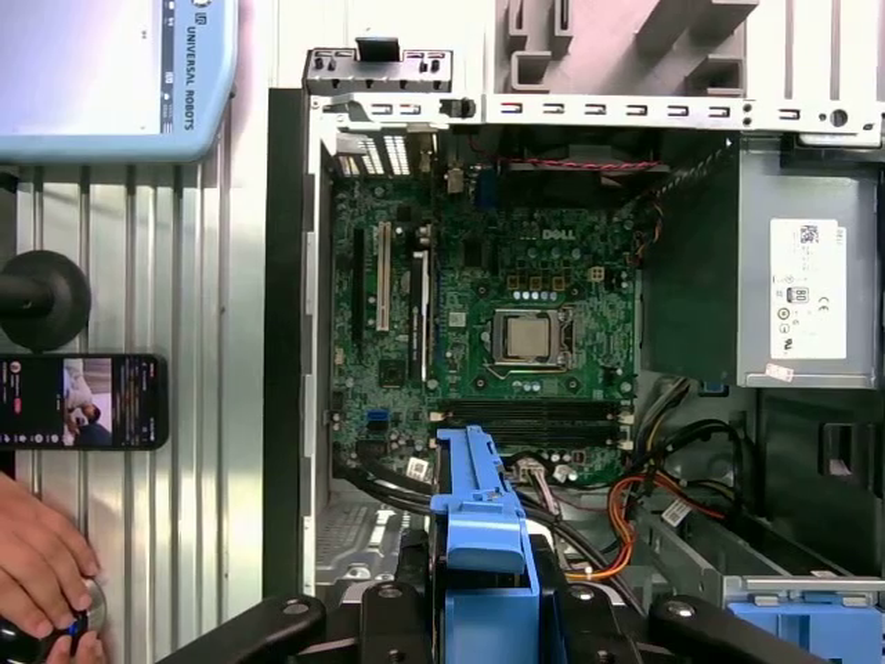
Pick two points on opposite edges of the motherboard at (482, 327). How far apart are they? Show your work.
Physical size ≈ 24.3 cm
Edges: (334, 325), (634, 331)
Size in the image = sqrt((634 - 334)^2 + (331 - 325)^2) = 300 px
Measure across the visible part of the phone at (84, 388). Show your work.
Physical size ≈ 7.8 cm
Edges: (84, 354), (84, 448)
Size in the image = 448 - 354 = 94 px
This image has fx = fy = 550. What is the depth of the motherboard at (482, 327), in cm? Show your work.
Depth = focal length * physical size / size in the image = 550 * 24.3 / 300 = 44.5 cm
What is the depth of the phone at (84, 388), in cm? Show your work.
Depth = focal length * physical size / size in the image = 550 * 7.8 / 94 = 45.6 cm
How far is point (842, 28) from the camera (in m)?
0.459
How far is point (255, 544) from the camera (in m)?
0.463
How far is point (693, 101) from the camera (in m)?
0.286
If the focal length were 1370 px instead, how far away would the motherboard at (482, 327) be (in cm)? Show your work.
Depth = focal length * physical size / size in the image = 1370 * 24.3 / 300 = 111.0 cm
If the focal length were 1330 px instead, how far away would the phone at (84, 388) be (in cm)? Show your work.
Depth = focal length * physical size / size in the image = 1330 * 7.8 / 94 = 110.4 cm
